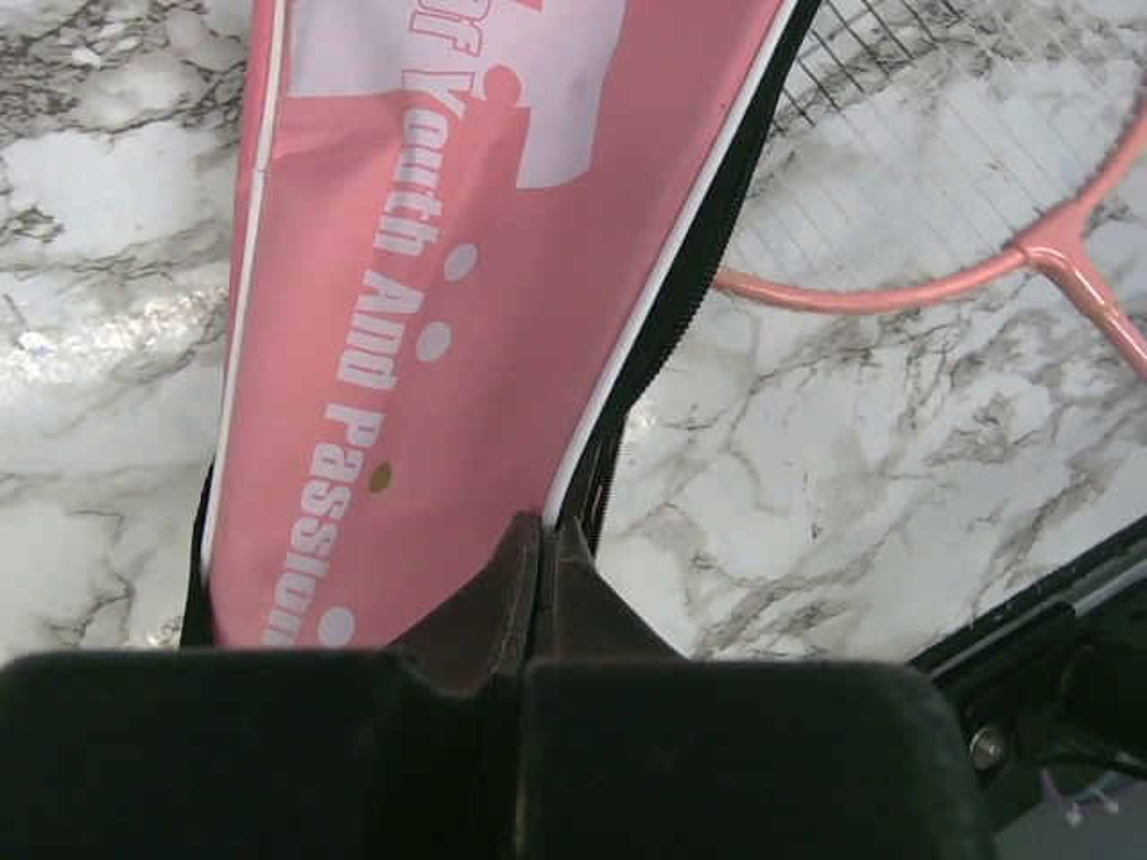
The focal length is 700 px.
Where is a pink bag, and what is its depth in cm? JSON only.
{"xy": [491, 189], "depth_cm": 16.7}
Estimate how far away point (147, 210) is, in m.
0.246
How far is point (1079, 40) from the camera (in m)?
0.380
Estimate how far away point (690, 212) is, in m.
0.146
